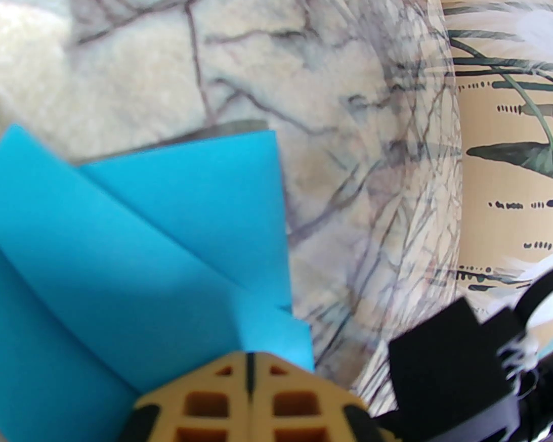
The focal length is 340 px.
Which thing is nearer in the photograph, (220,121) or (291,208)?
(220,121)

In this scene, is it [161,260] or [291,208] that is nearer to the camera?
[161,260]

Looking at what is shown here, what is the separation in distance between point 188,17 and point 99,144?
40 millimetres

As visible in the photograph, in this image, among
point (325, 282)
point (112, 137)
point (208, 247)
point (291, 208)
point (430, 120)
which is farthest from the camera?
point (430, 120)

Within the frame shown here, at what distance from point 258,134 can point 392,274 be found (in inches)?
6.34

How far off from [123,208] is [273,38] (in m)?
0.073

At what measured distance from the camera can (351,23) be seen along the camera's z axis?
5.63 inches

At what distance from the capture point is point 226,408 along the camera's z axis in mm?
72

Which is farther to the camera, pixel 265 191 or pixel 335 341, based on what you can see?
pixel 335 341

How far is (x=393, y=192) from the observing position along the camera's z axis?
20.0 centimetres

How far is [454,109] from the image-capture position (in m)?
0.444

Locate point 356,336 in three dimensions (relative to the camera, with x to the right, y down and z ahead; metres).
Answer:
(0.045, 0.065, 0.177)

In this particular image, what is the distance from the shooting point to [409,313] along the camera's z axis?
0.277 meters

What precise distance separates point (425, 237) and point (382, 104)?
162 millimetres

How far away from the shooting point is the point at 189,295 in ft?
0.247

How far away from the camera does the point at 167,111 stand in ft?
0.232

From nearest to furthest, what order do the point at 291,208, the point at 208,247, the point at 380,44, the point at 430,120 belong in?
the point at 208,247 < the point at 291,208 < the point at 380,44 < the point at 430,120

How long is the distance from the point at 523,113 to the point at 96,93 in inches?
26.66

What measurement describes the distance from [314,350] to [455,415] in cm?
7.9

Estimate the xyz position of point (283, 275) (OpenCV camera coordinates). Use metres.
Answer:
(0.002, 0.017, 0.106)

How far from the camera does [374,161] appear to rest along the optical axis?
0.169 meters

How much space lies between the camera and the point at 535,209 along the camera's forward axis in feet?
1.680

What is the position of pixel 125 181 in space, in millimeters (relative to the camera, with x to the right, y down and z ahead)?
(-30, -8, 63)
